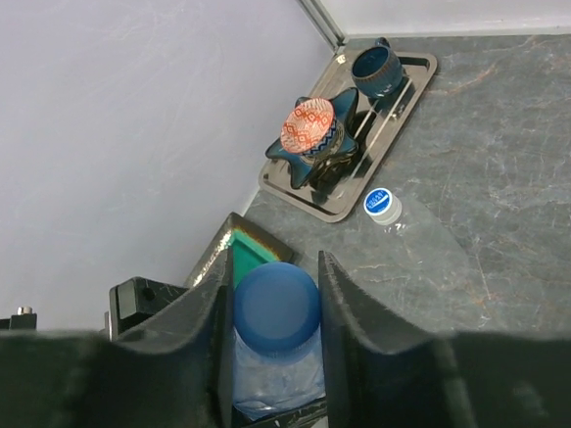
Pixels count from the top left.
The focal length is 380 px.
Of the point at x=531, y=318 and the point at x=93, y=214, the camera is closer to the point at x=531, y=318.
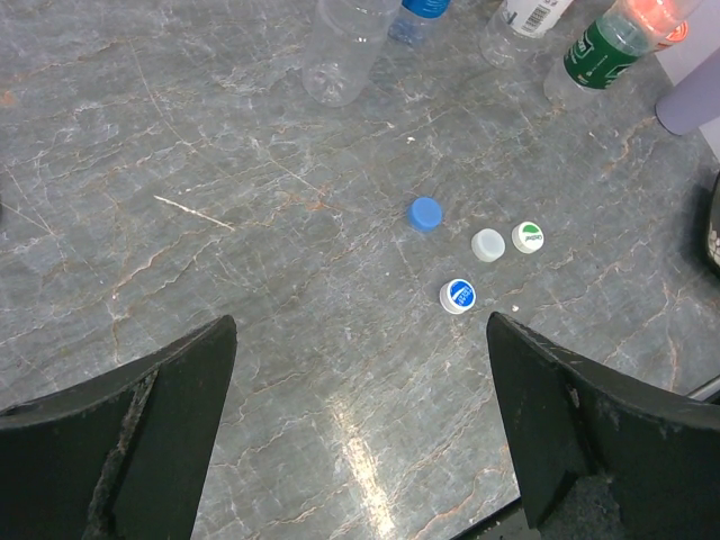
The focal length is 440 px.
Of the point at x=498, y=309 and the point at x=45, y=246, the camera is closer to the point at x=45, y=246.
